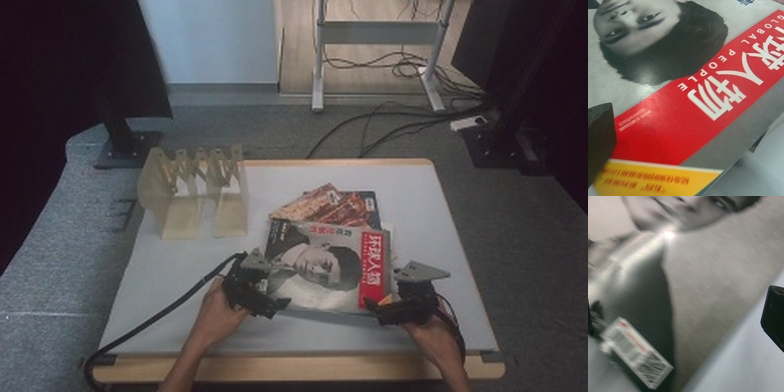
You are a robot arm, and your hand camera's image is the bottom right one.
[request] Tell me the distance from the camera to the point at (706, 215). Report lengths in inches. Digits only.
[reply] 5.6
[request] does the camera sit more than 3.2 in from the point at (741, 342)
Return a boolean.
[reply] True
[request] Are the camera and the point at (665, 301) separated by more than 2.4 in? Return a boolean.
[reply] True
